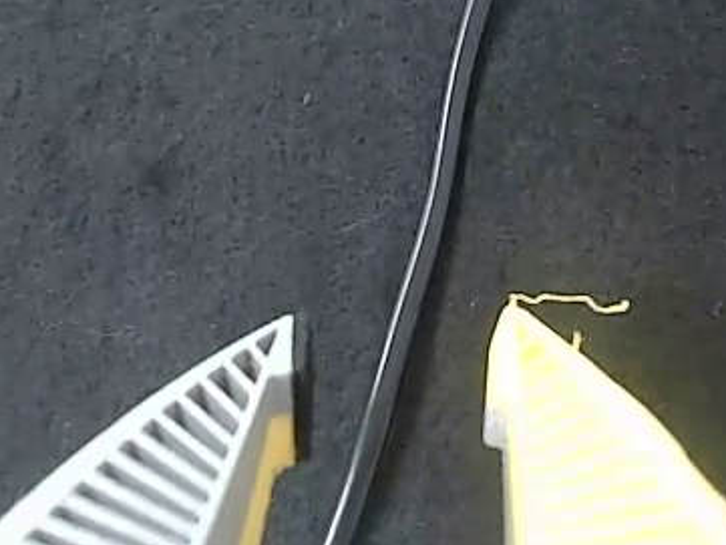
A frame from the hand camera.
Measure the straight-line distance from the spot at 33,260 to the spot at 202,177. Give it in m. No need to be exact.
around 0.04 metres
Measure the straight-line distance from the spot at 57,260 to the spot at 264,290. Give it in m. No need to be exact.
around 0.05 metres
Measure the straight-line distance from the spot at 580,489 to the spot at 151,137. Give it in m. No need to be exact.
around 0.12 metres
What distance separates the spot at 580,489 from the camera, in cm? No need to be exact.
around 10 centimetres
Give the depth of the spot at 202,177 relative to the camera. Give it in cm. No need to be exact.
around 19 centimetres
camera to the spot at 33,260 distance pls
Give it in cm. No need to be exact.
around 19 centimetres
